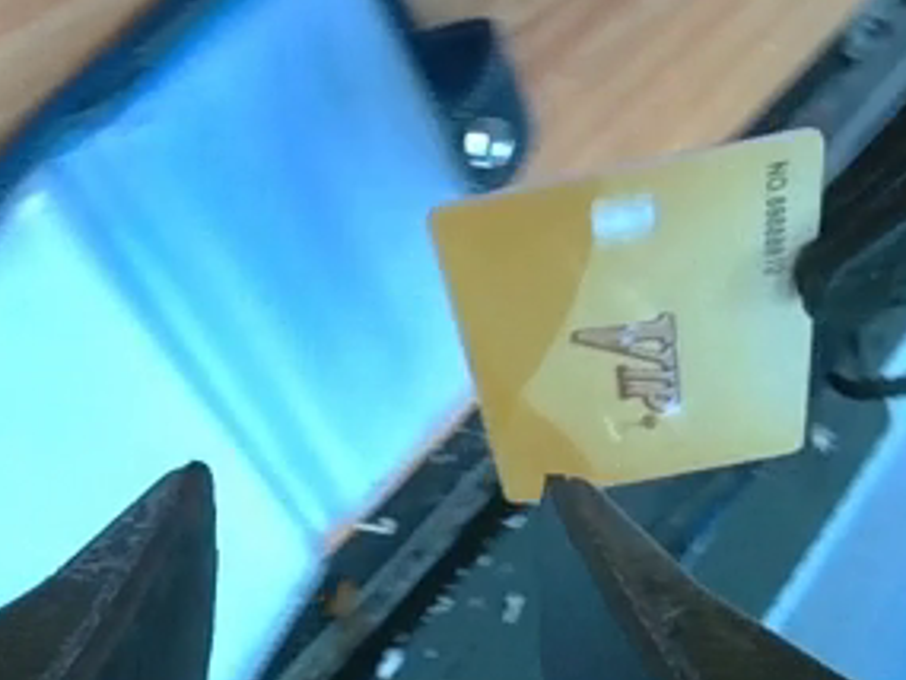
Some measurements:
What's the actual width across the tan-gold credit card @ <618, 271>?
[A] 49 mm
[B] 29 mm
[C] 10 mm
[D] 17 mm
[A]
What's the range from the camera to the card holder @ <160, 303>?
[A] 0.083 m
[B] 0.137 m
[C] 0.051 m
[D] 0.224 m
[D]
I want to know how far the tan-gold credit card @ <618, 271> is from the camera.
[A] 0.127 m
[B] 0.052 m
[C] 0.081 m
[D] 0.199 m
[D]
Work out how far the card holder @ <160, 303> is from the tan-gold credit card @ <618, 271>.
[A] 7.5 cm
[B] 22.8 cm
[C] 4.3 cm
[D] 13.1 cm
[A]
